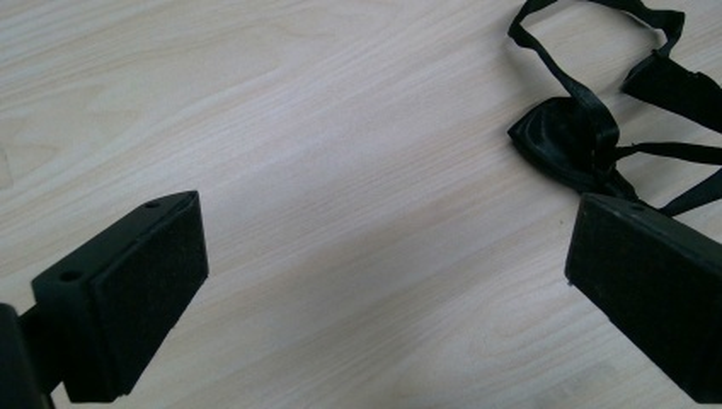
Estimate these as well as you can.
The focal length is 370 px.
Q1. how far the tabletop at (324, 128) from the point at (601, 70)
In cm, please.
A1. ~14.4 cm.

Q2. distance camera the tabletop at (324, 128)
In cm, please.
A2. ~17.9 cm.

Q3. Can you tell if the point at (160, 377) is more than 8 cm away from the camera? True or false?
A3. True.

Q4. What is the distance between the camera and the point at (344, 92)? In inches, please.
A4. ~7.2 in.

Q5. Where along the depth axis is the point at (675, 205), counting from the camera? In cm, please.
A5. ~16.0 cm.

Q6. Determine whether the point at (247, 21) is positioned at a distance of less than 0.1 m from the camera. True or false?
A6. False.

